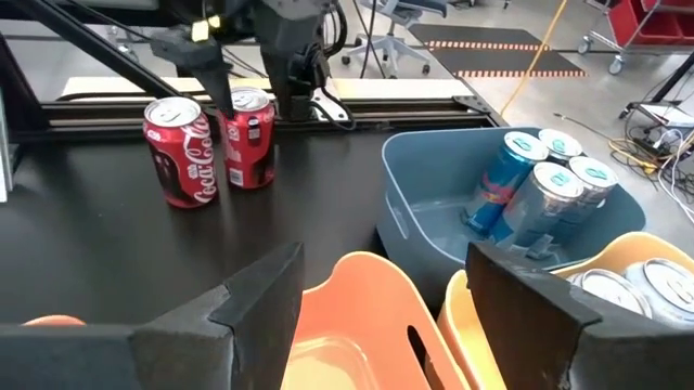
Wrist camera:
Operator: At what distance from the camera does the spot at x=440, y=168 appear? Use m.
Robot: Around 0.475 m.
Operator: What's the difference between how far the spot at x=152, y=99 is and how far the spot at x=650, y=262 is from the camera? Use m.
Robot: The gap is 0.255 m.
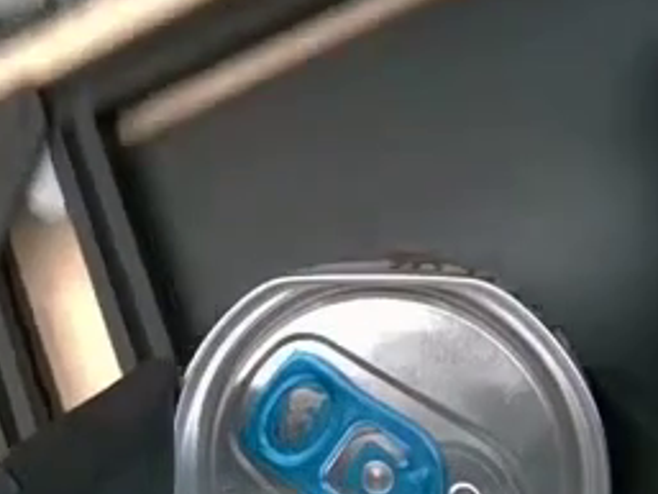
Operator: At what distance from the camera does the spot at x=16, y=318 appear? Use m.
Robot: Around 0.287 m.
